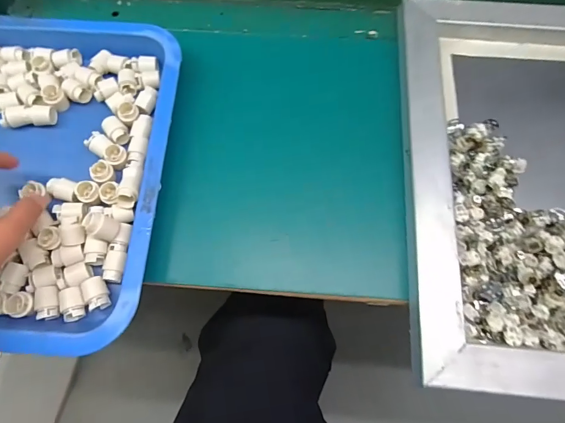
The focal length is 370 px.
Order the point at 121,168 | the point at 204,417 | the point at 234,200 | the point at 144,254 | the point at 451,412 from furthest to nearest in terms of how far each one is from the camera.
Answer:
1. the point at 451,412
2. the point at 234,200
3. the point at 204,417
4. the point at 121,168
5. the point at 144,254

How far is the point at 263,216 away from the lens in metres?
0.48

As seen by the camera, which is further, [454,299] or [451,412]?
[451,412]

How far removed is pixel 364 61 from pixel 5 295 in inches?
17.13

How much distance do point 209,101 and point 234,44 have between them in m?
0.08

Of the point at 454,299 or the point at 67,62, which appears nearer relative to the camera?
the point at 454,299

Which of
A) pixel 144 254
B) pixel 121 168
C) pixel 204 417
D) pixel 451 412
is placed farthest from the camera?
pixel 451 412

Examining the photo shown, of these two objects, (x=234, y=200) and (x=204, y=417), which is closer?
(x=204, y=417)

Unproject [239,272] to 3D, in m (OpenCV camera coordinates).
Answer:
(-0.056, 0.078, 0.473)

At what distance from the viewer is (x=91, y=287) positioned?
1.058ft

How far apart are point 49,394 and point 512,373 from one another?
3.435 ft

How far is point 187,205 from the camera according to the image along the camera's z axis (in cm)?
46.8

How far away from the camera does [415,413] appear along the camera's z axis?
0.98 metres

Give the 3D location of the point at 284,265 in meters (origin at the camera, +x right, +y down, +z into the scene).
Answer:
(0.001, 0.068, 0.469)

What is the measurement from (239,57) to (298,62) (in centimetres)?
7.6

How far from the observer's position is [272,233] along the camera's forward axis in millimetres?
477

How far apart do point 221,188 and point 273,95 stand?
138mm

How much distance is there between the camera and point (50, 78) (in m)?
0.38

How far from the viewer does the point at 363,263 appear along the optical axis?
432 millimetres

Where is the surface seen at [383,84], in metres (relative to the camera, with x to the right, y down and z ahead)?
(0.114, -0.145, 0.415)

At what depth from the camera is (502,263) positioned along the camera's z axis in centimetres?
34.3

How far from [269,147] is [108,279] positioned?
250mm

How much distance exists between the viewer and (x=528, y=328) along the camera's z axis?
0.34 meters
